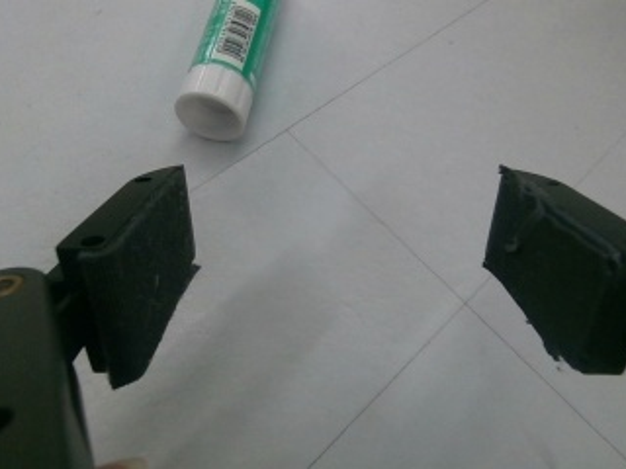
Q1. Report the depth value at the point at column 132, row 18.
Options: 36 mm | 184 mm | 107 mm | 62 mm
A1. 184 mm

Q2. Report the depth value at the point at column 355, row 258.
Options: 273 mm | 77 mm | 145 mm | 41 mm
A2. 145 mm

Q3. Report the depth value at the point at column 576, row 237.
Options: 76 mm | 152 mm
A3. 76 mm

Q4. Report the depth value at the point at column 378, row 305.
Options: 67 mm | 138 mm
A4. 138 mm

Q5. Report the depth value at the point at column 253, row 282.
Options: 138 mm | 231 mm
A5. 138 mm

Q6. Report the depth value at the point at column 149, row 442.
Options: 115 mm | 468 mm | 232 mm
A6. 115 mm

